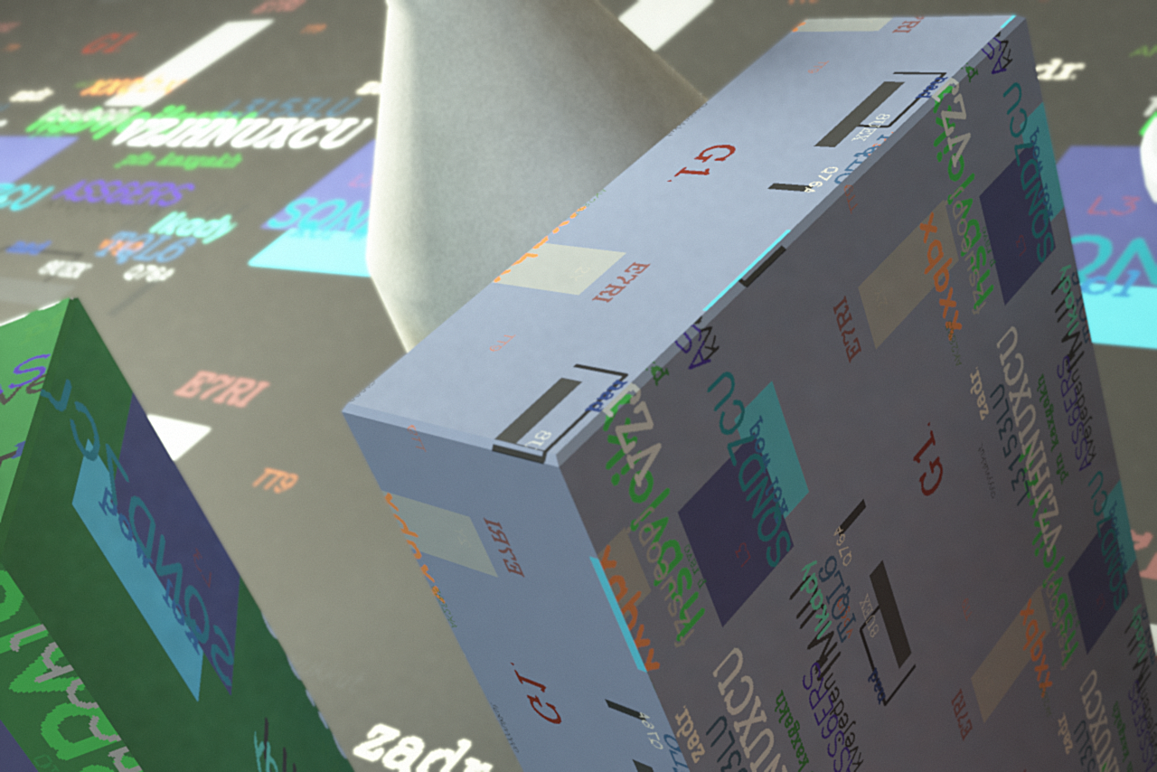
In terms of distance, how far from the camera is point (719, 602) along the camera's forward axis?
7.10 inches

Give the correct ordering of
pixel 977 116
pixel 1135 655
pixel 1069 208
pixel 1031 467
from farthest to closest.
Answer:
pixel 1069 208 → pixel 1135 655 → pixel 1031 467 → pixel 977 116

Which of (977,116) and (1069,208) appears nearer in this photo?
(977,116)

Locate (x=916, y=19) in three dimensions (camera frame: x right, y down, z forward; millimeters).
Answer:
(46, -50, 218)

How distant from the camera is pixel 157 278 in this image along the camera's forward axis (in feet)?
2.268

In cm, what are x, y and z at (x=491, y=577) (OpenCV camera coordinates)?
(-1.0, 2.2, 18.4)

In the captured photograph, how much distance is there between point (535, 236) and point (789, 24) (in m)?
0.468

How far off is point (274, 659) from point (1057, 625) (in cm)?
12.4

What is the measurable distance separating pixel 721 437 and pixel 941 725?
6.8 cm

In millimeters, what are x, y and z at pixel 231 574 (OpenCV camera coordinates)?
(-56, 30, 258)

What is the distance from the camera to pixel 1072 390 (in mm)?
233

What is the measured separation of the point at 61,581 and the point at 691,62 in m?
0.536

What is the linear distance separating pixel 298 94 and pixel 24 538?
679mm

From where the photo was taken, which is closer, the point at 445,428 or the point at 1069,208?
the point at 445,428

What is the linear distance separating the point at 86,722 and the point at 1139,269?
345 mm

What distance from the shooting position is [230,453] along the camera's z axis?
54.0 cm

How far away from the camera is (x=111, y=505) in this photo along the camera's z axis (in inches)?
8.53

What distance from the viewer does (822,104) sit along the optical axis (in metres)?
0.206

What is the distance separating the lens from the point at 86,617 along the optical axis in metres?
0.194

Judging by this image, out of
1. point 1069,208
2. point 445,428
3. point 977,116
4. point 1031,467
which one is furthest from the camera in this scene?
point 1069,208

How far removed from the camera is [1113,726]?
25.9 centimetres

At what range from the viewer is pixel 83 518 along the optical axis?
0.205 metres
